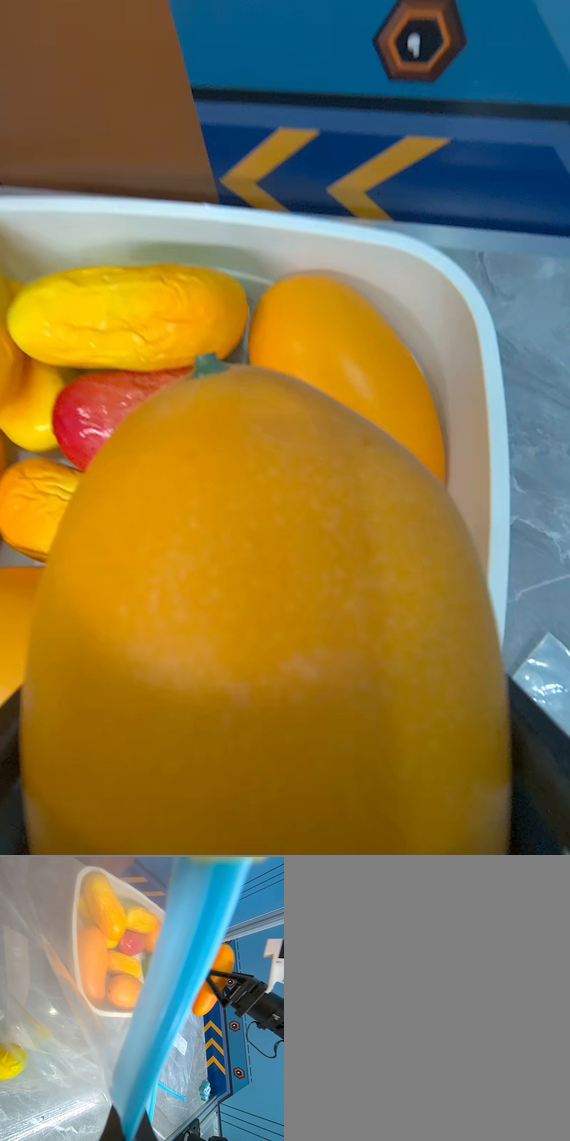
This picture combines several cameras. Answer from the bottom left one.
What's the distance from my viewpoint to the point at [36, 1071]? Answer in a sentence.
From the viewpoint of this photo, the point at [36, 1071] is 26.7 centimetres away.
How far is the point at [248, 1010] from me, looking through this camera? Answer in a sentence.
The range from the camera to the point at [248, 1010] is 32.3 centimetres.
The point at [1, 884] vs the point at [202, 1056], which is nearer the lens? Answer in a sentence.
Comparing the point at [1, 884] with the point at [202, 1056], the nearer to the camera is the point at [1, 884].
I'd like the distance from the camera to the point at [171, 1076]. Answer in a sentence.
The distance from the camera to the point at [171, 1076] is 56.2 centimetres.
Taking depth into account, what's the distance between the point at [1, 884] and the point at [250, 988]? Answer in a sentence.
The 3D distance between the point at [1, 884] and the point at [250, 988] comes to 46.8 centimetres.
